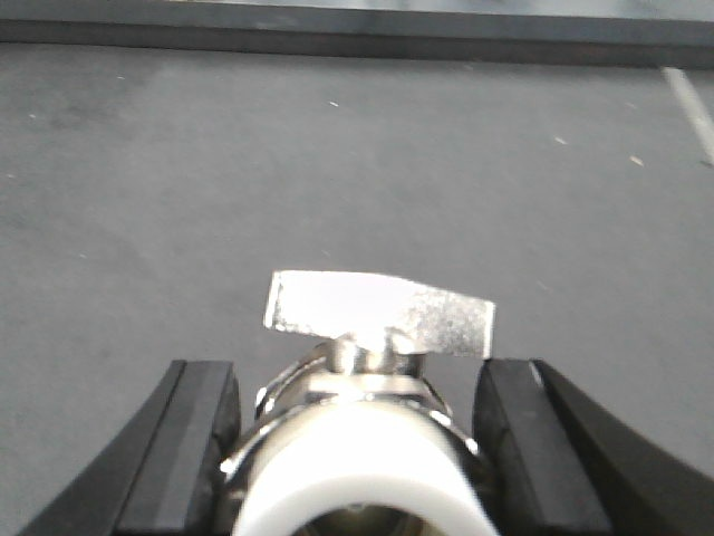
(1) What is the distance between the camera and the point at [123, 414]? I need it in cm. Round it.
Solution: Roughly 49 cm from the viewpoint.
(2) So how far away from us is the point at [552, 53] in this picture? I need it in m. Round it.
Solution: Somewhere near 0.87 m.
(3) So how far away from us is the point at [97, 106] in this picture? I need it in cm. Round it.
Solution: 79 cm.
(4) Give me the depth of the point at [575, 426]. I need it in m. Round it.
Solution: The point at [575, 426] sits about 0.09 m away.
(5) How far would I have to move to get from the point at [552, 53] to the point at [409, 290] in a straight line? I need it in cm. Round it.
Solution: ~85 cm
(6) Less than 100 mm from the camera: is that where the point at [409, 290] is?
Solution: nope
